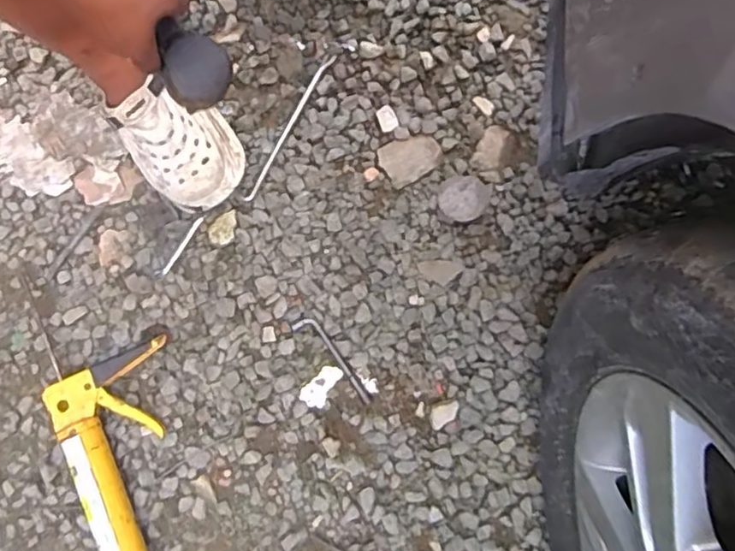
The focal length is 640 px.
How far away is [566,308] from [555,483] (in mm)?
253

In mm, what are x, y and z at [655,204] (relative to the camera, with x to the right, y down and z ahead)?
(395, -99, 897)

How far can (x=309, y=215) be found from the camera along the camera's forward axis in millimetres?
889

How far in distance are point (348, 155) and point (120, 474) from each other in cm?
52.1

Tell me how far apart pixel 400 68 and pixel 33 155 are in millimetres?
543

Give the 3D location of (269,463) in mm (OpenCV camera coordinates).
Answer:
(-130, 244, 848)

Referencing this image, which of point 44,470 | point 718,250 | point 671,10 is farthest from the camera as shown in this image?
point 44,470

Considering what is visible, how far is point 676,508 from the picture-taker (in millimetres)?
513

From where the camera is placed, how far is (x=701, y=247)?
439 mm

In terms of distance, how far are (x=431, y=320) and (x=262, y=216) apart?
0.274 metres

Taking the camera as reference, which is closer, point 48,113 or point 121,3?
point 121,3

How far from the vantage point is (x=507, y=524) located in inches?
33.13

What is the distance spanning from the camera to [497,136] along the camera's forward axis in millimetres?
904

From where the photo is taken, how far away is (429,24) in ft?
3.028

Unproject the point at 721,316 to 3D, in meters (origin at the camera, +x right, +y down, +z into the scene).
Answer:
(0.210, 0.024, 0.394)

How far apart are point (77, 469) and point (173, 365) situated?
6.60 inches

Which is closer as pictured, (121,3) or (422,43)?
(121,3)

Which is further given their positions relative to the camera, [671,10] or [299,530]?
[299,530]

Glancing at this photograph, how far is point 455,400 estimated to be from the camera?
2.821 feet

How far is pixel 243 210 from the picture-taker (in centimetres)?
88.5

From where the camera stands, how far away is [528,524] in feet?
2.757

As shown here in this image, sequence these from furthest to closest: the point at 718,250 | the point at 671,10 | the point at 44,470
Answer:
1. the point at 44,470
2. the point at 718,250
3. the point at 671,10

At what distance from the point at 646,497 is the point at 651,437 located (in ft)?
0.231
